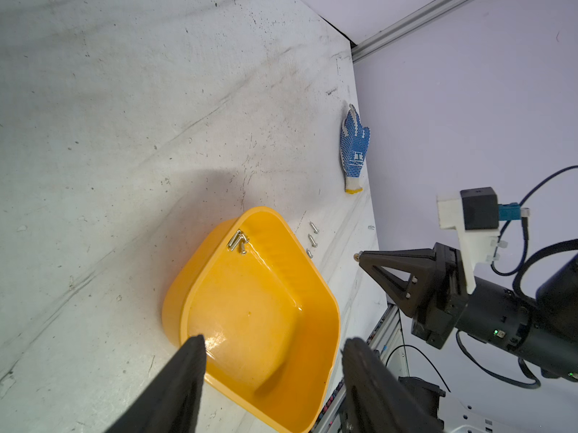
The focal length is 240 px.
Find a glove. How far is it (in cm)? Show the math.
Location: (353, 133)
Endpoints: (351, 193), (356, 111)
Apparent size = √((356 - 351)² + (193 - 111)²) = 82 px
Physical size ≈ 18.1 cm
Distance from the camera = focal length × physical size / apparent size = 240 × 18.1 / 82 = 53.0 cm
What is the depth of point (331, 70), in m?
0.56
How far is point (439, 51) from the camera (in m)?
0.60
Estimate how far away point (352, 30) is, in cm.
63.2
